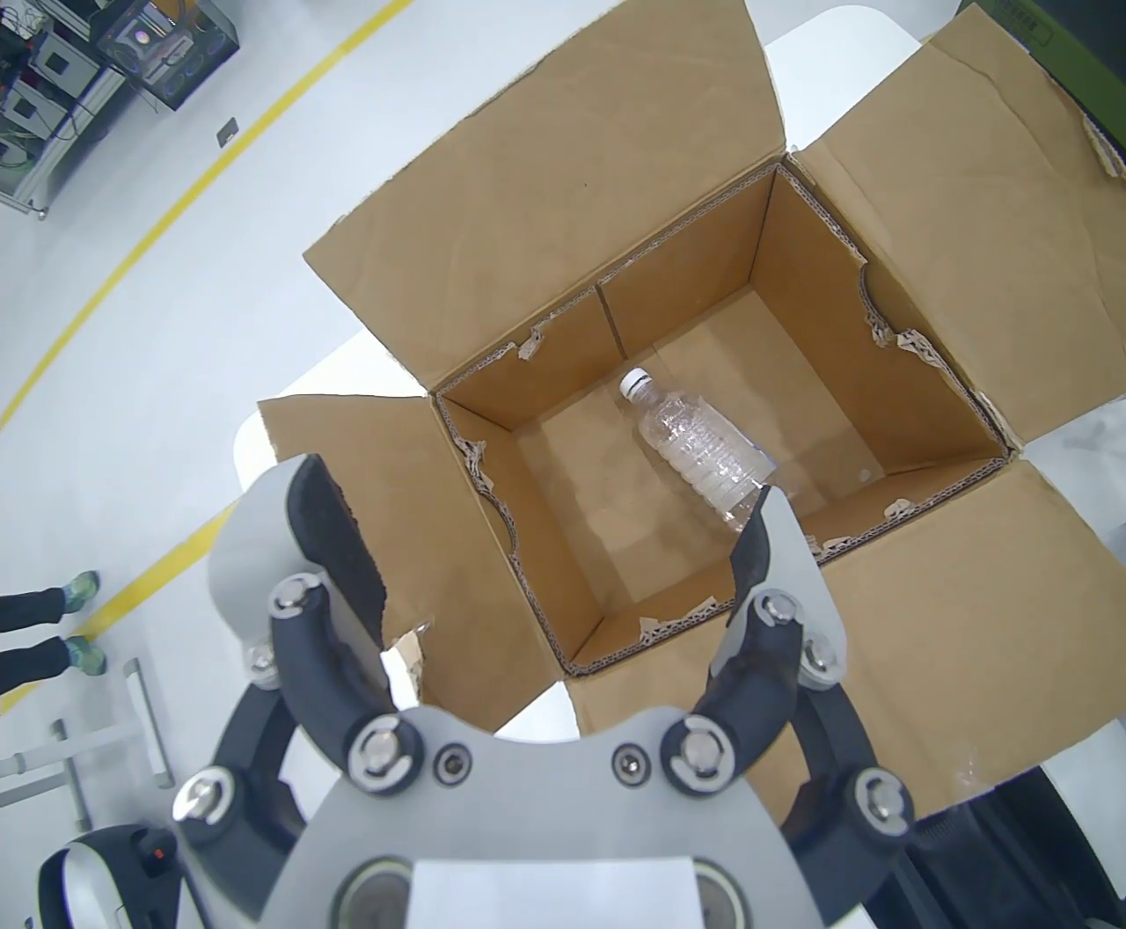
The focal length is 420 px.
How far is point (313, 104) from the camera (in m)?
1.551
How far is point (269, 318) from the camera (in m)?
1.467
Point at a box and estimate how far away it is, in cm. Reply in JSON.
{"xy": [904, 298], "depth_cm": 23.9}
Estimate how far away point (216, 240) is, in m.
1.610
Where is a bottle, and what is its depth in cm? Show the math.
Position in the image: (690, 434)
Opposite edges: (671, 464), (722, 414)
Apparent size = √((722 − 671)² + (464 − 414)²) = 71 px
Actual size ≈ 6.4 cm
Distance = focal length × actual size / apparent size = 420 × 6.4 / 71 = 37.9 cm
